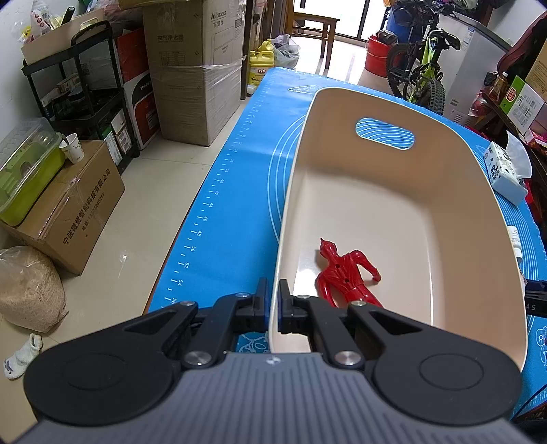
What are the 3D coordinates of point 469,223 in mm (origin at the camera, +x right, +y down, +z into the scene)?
(211, 0, 219)

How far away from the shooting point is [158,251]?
72.3 centimetres

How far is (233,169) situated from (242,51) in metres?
0.99

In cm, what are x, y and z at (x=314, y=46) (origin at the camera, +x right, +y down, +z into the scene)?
(35.9, -166.8, 195.8)

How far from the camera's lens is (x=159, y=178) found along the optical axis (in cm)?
89.4

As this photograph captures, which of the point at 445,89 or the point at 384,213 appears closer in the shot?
the point at 384,213

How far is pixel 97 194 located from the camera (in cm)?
67.6

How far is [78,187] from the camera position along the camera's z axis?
57.7 centimetres

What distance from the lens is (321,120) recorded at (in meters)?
0.28

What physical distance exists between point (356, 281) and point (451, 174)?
186 millimetres

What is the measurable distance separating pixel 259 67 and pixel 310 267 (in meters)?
1.35

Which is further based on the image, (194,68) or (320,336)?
(194,68)

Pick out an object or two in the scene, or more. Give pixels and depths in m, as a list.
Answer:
- cream plastic basket [376,164]: 0.315 m
- bicycle [424,75]: 0.787 m

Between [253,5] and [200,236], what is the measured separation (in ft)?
3.77

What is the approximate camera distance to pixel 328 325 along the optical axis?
3.04 inches

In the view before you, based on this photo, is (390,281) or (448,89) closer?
(390,281)

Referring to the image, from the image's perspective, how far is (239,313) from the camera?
0.328 feet

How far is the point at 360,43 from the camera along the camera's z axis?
2368 mm
